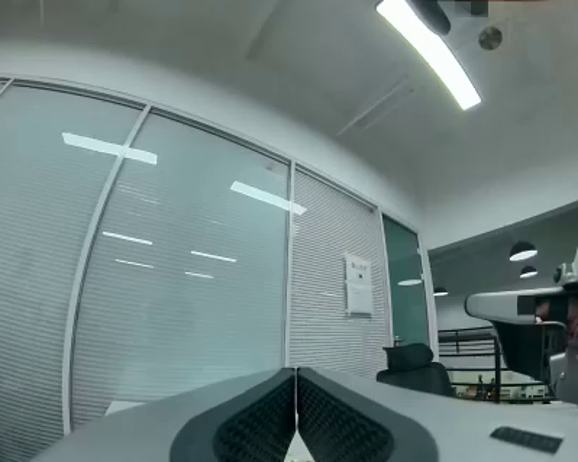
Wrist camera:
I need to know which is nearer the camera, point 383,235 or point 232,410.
point 232,410
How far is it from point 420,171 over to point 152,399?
approximately 12.7 ft
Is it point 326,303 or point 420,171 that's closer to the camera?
point 326,303
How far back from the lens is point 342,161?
approximately 7.3 ft
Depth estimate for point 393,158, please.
approximately 9.6 ft
